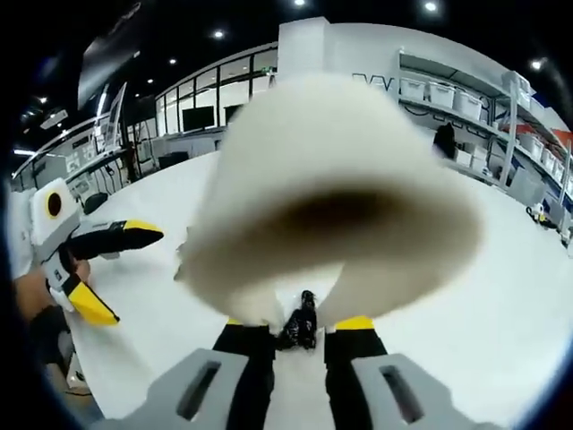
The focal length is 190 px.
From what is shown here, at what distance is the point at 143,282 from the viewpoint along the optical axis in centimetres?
14.3

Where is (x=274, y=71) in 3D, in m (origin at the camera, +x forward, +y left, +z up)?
(2.537, 0.396, 2.718)

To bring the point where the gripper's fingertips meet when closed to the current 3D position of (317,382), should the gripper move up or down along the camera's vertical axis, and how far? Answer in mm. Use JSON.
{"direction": "down", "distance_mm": 45}

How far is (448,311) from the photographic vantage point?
12.2cm

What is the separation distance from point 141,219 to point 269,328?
316 mm

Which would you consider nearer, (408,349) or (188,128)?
(408,349)

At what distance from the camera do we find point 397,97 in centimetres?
139.3

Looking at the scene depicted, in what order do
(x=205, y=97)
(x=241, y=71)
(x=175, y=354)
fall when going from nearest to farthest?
(x=175, y=354) → (x=241, y=71) → (x=205, y=97)

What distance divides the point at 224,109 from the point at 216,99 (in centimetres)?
38.4

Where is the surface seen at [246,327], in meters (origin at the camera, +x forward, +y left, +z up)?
(0.078, 0.024, -0.049)

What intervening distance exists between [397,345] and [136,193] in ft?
1.85

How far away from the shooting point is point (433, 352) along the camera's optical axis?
9.3cm

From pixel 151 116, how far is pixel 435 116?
362.2 cm

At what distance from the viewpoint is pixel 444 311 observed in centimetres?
12.3

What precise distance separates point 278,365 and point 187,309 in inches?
3.46

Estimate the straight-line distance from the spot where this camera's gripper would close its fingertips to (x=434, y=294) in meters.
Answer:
0.13

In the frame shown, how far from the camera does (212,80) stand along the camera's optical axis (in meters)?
3.00

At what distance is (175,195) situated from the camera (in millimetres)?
324

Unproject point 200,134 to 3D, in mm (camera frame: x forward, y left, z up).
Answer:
(1891, 1155, 1077)

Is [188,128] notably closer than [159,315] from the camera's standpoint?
No

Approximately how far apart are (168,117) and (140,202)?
5.73 metres

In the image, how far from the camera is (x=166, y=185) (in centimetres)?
38.0

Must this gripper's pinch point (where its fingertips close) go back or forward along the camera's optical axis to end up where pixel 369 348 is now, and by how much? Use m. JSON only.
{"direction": "back", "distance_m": 0.069}

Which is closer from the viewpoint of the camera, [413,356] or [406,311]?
[413,356]

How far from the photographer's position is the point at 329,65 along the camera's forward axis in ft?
6.11

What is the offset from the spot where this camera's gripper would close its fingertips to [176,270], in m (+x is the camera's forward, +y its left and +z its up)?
(0.037, 0.136, 0.007)

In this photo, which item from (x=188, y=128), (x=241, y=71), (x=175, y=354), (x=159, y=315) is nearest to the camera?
(x=175, y=354)
